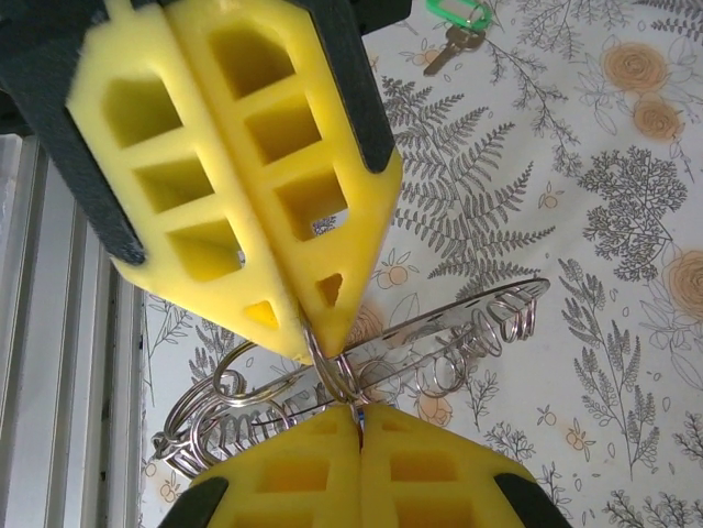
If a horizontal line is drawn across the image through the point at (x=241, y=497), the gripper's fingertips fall above it.
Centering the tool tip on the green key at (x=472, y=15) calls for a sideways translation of 8 cm to the right.
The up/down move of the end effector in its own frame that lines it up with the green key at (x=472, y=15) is 10 cm up.
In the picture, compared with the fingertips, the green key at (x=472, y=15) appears higher.
